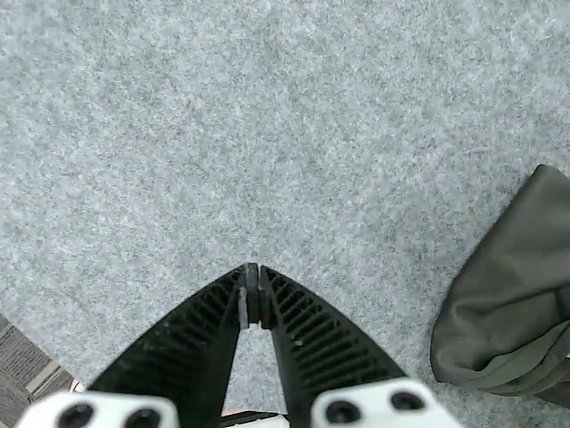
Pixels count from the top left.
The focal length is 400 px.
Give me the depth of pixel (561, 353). Estimated at 27.8 cm.
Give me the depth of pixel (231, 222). Estimated at 27.5 cm.
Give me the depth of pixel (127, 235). Estimated at 27.9 cm.
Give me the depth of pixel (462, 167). Estimated at 26.6 cm.
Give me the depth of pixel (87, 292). Estimated at 28.5 cm.
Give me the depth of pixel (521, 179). Estimated at 26.7 cm.
